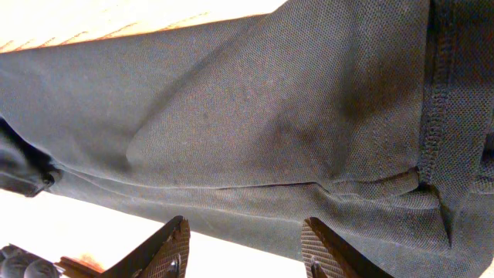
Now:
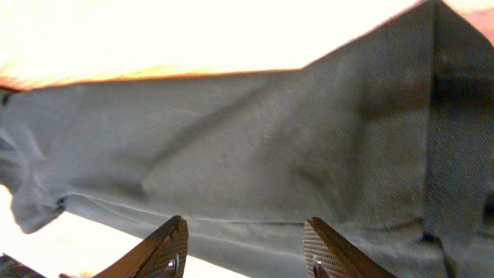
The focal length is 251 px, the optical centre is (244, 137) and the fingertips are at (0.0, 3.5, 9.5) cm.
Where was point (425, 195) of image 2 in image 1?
[421, 142]
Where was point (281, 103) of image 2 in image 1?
[262, 50]
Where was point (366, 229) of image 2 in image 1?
[358, 183]
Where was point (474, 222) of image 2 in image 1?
[473, 165]
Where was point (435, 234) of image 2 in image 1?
[431, 182]
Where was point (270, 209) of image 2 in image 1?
[258, 171]
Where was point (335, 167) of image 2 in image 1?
[324, 119]
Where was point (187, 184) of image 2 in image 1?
[170, 152]
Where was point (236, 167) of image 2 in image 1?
[219, 128]
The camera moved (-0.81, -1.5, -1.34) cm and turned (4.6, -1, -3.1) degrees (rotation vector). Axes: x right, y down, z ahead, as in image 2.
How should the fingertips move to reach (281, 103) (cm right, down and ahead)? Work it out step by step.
In image 1: (262, 50)
Lens distortion: small
Without the rotation = (262, 50) rotated by (-4.6, 1, 3.1) degrees = (270, 73)
Shift in y = 73 - 103 = -30 px
Pixels from centre = 73 - 137 = -64 px
Depth = (focal length * move down - pixels from centre * move ahead) / shift = (251 * (-1.5) - (-64) * (-1.34)) / (-30) = (-376.5 - 85.76) / (-30) = -462.26 / (-30) = 15.4 cm
Right of the camera = (x - centre x) * depth / focal length = (281 - 244) * 15.4 / 251 = 2.3 cm
Down from the camera = (y - centre y) * depth / focal length = (103 - 137) * 15.4 / 251 = -2.1 cm
Offset = (right, down, depth) - fingertips = (2.3, -2.1, 15.4) - (0.0, 3.5, 9.5) = (2.3, -5.6, 5.9) cm
Between the fingers? no
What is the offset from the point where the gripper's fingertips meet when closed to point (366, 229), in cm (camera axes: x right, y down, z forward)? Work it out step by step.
In image 1: (358, 183)
Lens distortion: small
Without the rotation = (358, 183) rotated by (-4.6, 1, 3.1) degrees = (362, 211)
Shift in y = 211 - 229 = -18 px
Pixels from centre = 211 - 137 = 74 px
Depth = (focal length * move down - pixels from centre * move ahead) / shift = (251 * (-1.5) - 74 * (-1.34)) / (-18) = (-376.5 - (-99.16)) / (-18) = -277.34 / (-18) = 15.4 cm
Right of the camera = (x - centre x) * depth / focal length = (366 - 244) * 15.4 / 251 = 7.5 cm
Down from the camera = (y - centre y) * depth / focal length = (229 - 137) * 15.4 / 251 = 5.6 cm
Offset = (right, down, depth) - fingertips = (7.5, 5.6, 15.4) - (0.0, 3.5, 9.5) = (7.5, 2.1, 5.9) cm
Between the fingers? no
